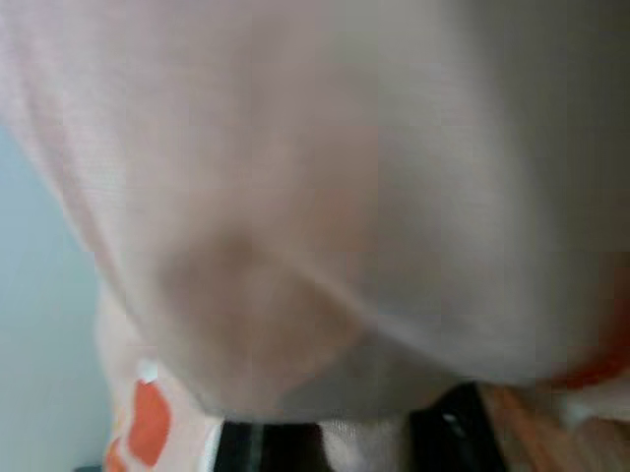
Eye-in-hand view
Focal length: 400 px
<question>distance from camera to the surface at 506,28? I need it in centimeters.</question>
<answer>7.4 centimeters from the camera.</answer>
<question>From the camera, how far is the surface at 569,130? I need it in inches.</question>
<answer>Approximately 2.7 inches.</answer>
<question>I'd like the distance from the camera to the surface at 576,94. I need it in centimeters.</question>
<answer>Depth: 6.5 centimeters.</answer>
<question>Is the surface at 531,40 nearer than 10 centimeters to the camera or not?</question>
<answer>yes</answer>
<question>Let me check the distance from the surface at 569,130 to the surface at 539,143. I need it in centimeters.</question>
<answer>Estimated: 1.7 centimeters.</answer>
